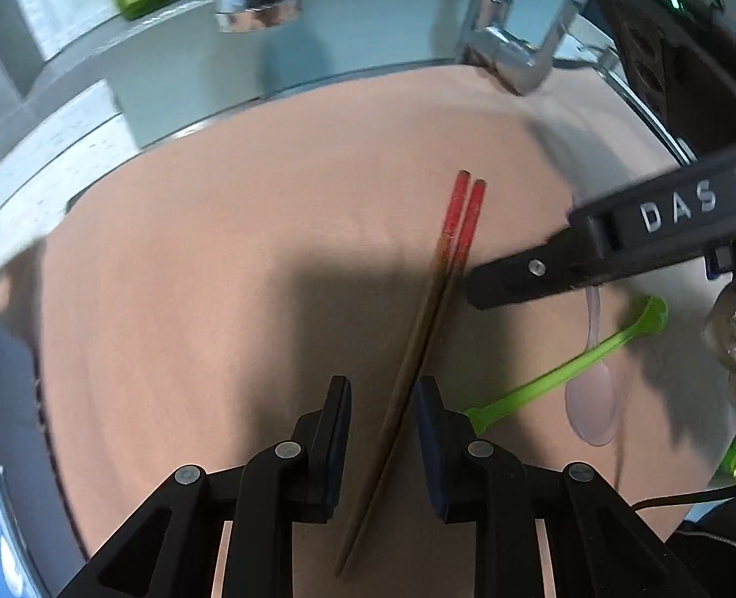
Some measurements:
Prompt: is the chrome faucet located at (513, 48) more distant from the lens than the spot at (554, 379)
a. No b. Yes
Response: b

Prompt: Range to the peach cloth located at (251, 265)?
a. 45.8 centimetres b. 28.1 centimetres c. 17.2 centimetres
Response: c

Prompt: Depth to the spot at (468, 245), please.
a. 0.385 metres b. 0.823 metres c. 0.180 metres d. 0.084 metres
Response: c

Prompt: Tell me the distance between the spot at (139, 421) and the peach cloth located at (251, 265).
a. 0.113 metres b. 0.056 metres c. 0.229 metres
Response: a

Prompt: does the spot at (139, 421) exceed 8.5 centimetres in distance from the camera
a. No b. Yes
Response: b

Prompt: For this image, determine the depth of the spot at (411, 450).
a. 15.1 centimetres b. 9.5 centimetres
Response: a

